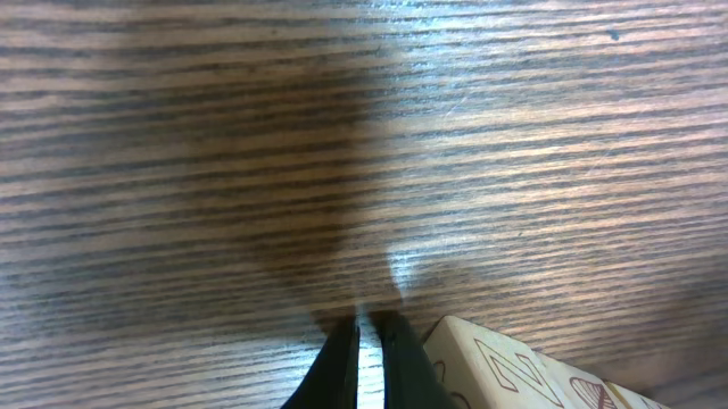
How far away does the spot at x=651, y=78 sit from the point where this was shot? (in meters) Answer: About 0.082 m.
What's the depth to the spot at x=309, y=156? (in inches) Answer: About 3.1 in.
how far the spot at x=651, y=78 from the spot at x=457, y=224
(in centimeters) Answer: About 5.4 cm.
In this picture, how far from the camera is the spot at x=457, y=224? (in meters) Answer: About 0.089 m.
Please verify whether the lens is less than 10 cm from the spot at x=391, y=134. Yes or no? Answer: Yes.
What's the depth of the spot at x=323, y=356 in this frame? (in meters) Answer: About 0.072 m.
